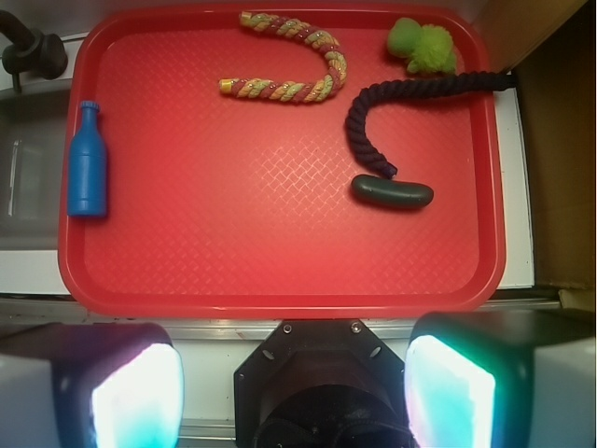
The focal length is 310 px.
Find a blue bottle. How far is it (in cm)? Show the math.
Position in the image: (87, 172)
Opposite edges: (69, 159), (106, 159)
Span in the image = 106 - 69 = 37 px
Actual span ≈ 3.3 cm
Depth = focal length × actual span / span in the image = 310 × 3.3 / 37 = 27.6 cm
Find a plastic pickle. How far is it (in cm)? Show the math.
Position in the image: (392, 191)
Opposite edges: (351, 186), (432, 200)
Span in the image = √((432 - 351)² + (200 - 186)²) = 82 px
Actual span ≈ 7.4 cm
Depth = focal length × actual span / span in the image = 310 × 7.4 / 82 = 28.0 cm
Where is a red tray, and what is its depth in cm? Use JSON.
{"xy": [281, 253], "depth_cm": 28.9}
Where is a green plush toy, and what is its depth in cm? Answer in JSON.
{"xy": [422, 45], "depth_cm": 27.3}
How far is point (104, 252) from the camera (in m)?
0.293
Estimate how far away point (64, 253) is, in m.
0.283
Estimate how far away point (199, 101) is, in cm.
30.3
